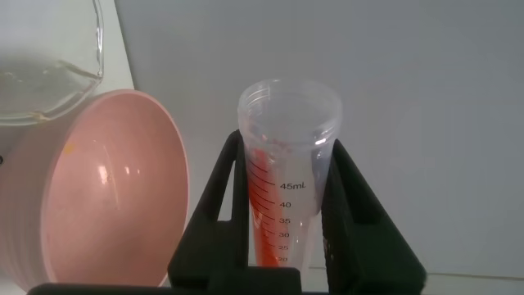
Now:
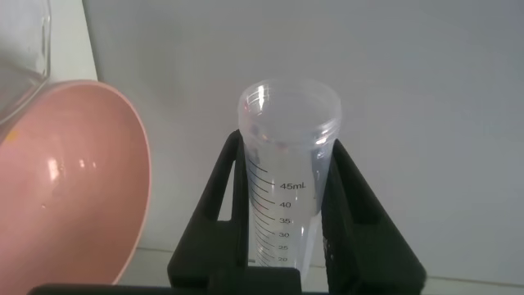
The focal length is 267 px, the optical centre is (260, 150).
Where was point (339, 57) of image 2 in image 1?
[361, 41]
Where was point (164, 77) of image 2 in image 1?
[194, 86]
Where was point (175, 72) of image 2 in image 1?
[203, 80]
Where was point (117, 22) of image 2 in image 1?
[148, 41]
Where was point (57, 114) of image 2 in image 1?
[103, 125]
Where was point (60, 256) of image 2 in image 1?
[115, 257]
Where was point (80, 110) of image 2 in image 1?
[122, 120]
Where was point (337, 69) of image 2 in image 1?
[361, 53]
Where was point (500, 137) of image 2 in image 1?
out of view
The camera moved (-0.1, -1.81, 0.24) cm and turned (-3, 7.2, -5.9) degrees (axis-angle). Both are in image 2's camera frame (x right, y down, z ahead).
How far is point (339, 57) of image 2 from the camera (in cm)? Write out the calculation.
In image 1: (361, 41)
Lens distortion: small
Without the rotation = (361, 41) rotated by (3, -7.2, 5.9) degrees = (337, 38)
Parallax in y = 38 − 57 = -19 px
Pixels from centre = 38 − 150 = -112 px
Depth = (focal length × move down − pixels from centre × move ahead) / parallax = (267 × (-1.81) − (-112) × 0.24) / (-19) = (-483.27 − (-26.88)) / (-19) = -456.39 / (-19) = 24.0 cm
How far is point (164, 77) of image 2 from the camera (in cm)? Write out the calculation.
In image 1: (194, 86)
Lens distortion: small
Without the rotation = (194, 86) rotated by (3, -7.2, 5.9) degrees = (164, 60)
Parallax in y = 60 − 77 = -17 px
Pixels from centre = 60 − 150 = -90 px
Depth = (focal length × move down − pixels from centre × move ahead) / parallax = (267 × (-1.81) − (-90) × 0.24) / (-17) = (-483.27 − (-21.6)) / (-17) = -461.67 / (-17) = 27.2 cm
